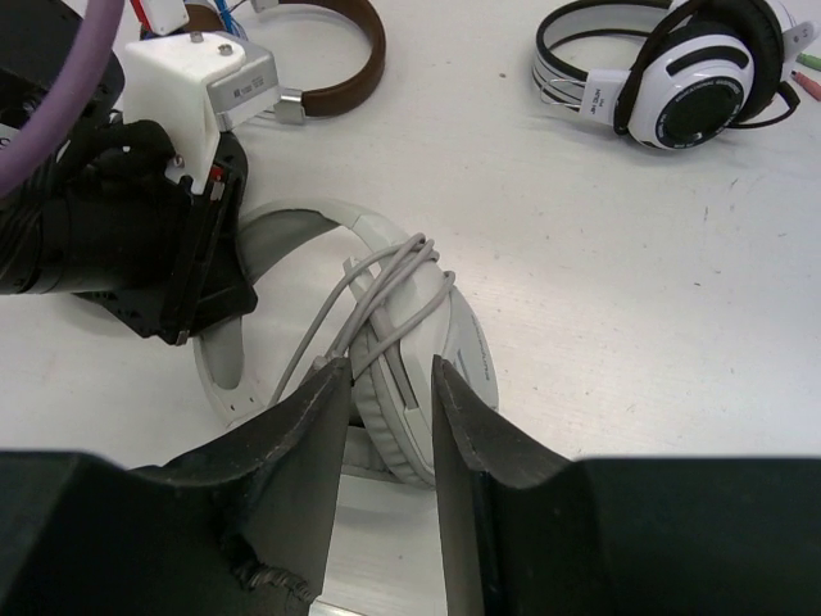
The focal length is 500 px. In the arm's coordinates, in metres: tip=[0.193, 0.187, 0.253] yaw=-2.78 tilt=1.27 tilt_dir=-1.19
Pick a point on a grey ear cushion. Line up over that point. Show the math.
Grey ear cushion: pixel (372, 394)
Where the gripper would land: (408, 424)
Error right in the picture ≈ -0.018 m
Error up in the picture ≈ 0.013 m
Picture right, in the arm's axes = (cos(yaw), sin(yaw)) = (cos(-2.78), sin(-2.78)) = (-0.935, -0.354)
Picture up, in the arm's axes = (-sin(yaw), cos(yaw)) = (0.354, -0.935)
Move = error right × picture right + error up × picture up = -0.018 × (-0.935, -0.354) + 0.013 × (0.354, -0.935) = (0.021, -0.006) m
New position = tip + move = (0.193, 0.187) + (0.021, -0.006) = (0.214, 0.181) m
Distance to move = √(0.021² + (-0.006)²) = 0.022 m
Already lined up (within 0.02 m)? 0.022 ≥ 0.02, so no
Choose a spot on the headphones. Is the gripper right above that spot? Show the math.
Headphones: pixel (713, 63)
Where the gripper would land: (408, 424)
Error right in the picture ≈ 0.224 m
Error up in the picture ≈ 0.276 m
Picture right, in the arm's axes = (cos(yaw), sin(yaw)) = (cos(-2.78), sin(-2.78)) = (-0.935, -0.354)
Picture up, in the arm's axes = (-sin(yaw), cos(yaw)) = (0.354, -0.935)
Move = error right × picture right + error up × picture up = 0.224 × (-0.935, -0.354) + 0.276 × (0.354, -0.935) = (-0.112, -0.337) m
New position = tip + move = (0.193, 0.187) + (-0.112, -0.337) = (0.081, -0.150) m
Distance to move = √((-0.112)² + (-0.337)²) = 0.355 m
Lined up (within 0.02 m)? 0.355 ≥ 0.02, so no
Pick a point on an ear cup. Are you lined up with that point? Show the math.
Ear cup: pixel (753, 22)
Where the gripper would land: (408, 424)
Error right in the picture ≈ 0.255 m
Error up in the picture ≈ 0.308 m
Picture right, in the arm's axes = (cos(yaw), sin(yaw)) = (cos(-2.78), sin(-2.78)) = (-0.935, -0.354)
Picture up, in the arm's axes = (-sin(yaw), cos(yaw)) = (0.354, -0.935)
Move = error right × picture right + error up × picture up = 0.255 × (-0.935, -0.354) + 0.308 × (0.354, -0.935) = (-0.129, -0.378) m
New position = tip + move = (0.193, 0.187) + (-0.129, -0.378) = (0.064, -0.191) m
Distance to move = √((-0.129)² + (-0.378)²) = 0.399 m
Lined up (within 0.02 m)? 0.399 ≥ 0.02, so no
